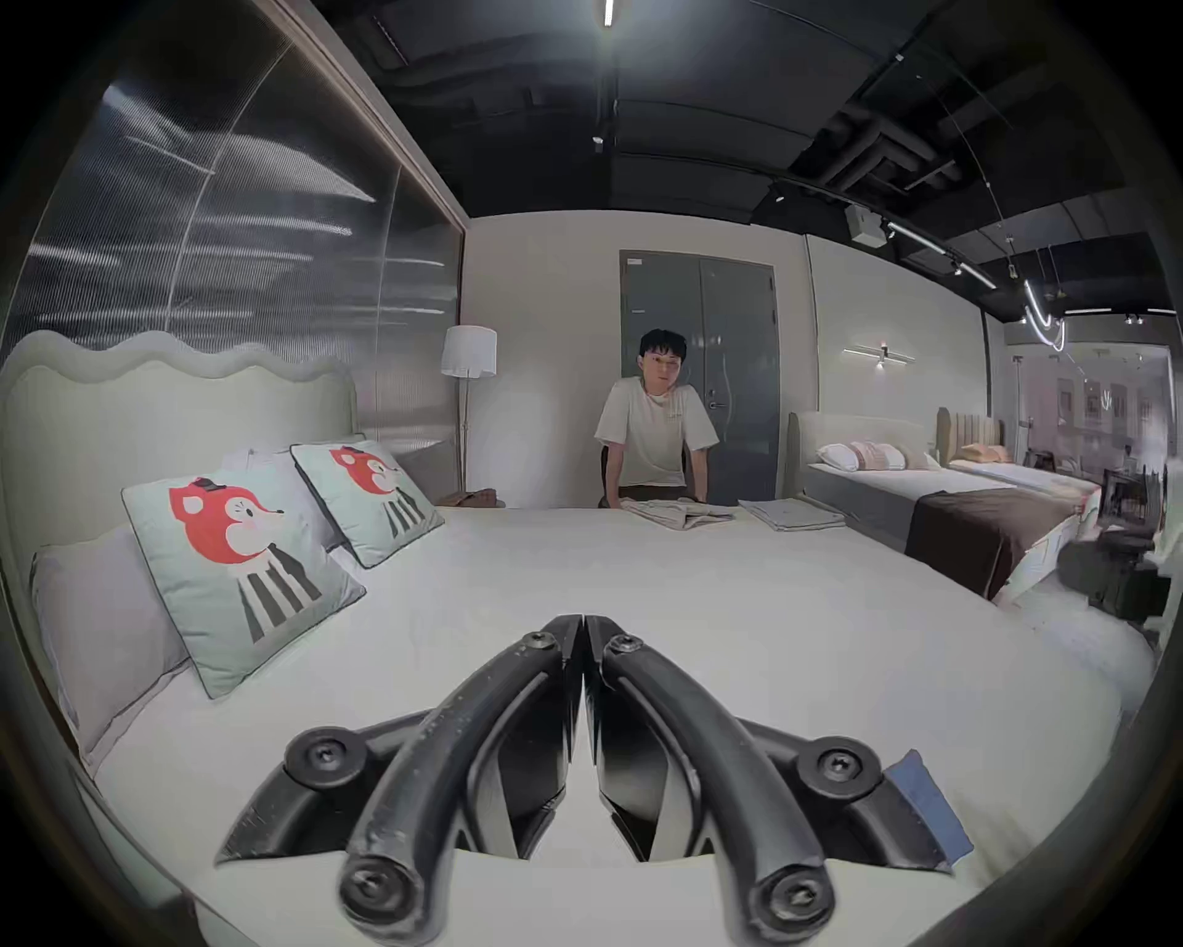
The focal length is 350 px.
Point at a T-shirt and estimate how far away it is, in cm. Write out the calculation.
Pixel: (650, 425)
Endpoints: (596, 431), (715, 431)
Apparent span = 715 - 596 = 119 px
True span ~ 52.3 cm
Distance = focal length * true span / apparent span = 350 * 52.3 / 119 = 153.8 cm
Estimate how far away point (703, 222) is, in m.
2.54
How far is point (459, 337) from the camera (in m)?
1.95
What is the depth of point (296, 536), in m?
0.52
